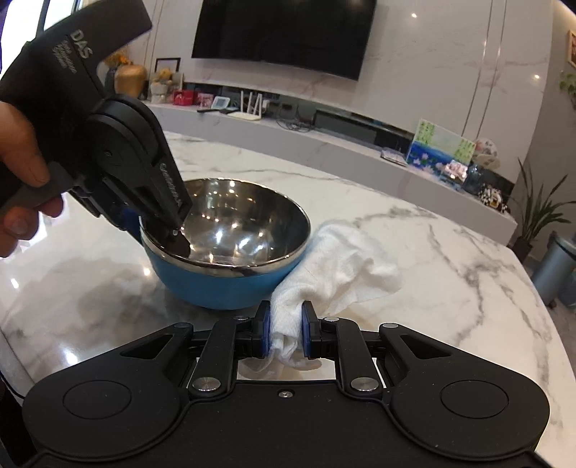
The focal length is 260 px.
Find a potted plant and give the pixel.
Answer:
(536, 212)

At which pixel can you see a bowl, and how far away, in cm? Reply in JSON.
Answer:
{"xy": [230, 251], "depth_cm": 23.0}

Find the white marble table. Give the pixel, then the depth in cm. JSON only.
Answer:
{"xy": [450, 259], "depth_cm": 36.3}

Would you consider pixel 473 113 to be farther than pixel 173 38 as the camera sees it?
No

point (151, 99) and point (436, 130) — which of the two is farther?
point (151, 99)

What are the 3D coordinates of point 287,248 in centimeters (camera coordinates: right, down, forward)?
(0.1, 0.5, 19.5)

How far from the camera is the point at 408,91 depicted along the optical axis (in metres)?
1.284

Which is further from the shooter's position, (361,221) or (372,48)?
(372,48)

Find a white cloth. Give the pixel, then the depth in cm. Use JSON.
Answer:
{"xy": [342, 266], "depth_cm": 15.0}

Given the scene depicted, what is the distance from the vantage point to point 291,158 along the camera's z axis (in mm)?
1485

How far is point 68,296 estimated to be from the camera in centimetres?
17.1

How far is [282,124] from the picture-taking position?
152.3 centimetres

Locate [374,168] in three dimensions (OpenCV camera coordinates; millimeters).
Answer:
(474, -393, 1354)

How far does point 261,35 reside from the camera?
132.1 centimetres

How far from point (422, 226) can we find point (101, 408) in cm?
49.6

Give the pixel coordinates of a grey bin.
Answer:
(554, 266)

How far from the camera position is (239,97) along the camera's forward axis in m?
1.646

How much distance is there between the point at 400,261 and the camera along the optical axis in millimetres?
326

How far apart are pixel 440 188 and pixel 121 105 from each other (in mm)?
1492

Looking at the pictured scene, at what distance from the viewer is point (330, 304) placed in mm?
144

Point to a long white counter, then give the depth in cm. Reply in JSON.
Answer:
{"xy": [324, 143], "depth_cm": 138.8}

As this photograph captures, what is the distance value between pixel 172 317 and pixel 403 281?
0.808 feet

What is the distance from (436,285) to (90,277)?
0.377 metres
